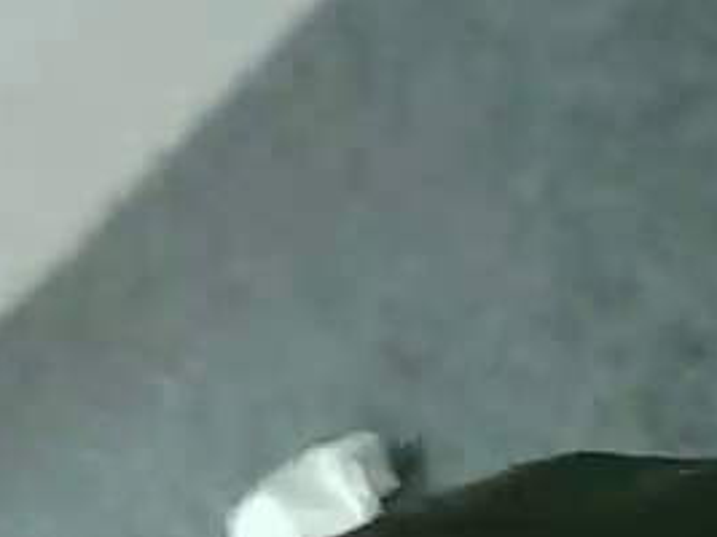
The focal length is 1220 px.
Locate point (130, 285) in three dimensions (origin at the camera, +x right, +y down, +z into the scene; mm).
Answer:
(-101, 8, 540)

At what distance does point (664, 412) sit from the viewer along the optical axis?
0.349 metres

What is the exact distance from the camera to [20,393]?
0.576 m

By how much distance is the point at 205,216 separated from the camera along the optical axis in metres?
0.519

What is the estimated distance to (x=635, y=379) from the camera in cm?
35.9

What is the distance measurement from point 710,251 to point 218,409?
207 mm

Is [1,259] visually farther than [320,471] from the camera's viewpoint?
Yes

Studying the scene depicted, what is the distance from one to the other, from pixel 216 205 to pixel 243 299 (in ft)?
0.166

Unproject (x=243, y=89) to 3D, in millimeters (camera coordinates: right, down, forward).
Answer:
(-49, -76, 529)

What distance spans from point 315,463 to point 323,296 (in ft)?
0.227

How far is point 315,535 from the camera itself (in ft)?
1.303

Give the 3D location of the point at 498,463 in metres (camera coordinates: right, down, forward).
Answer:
(0.044, 0.061, 0.381)

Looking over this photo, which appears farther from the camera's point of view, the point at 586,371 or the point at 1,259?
the point at 1,259

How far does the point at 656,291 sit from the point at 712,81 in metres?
0.065

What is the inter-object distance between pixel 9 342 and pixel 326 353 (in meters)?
0.218

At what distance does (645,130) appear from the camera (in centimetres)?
38.1

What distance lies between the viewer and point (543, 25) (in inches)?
16.56

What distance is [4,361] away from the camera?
59.2 centimetres

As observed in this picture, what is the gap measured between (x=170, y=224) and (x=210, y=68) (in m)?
0.069

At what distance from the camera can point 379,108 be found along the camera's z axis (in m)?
0.462
